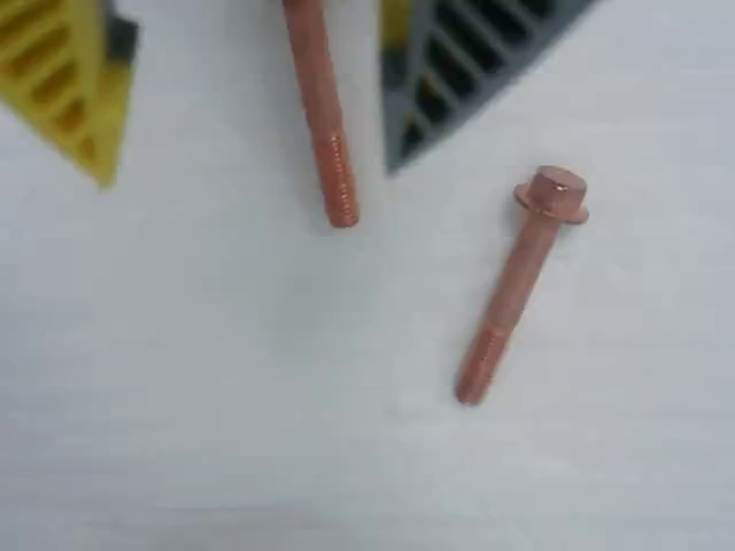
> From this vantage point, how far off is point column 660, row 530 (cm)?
23.5 centimeters
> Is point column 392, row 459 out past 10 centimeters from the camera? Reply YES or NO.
YES
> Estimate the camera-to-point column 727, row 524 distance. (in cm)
23.4 centimeters
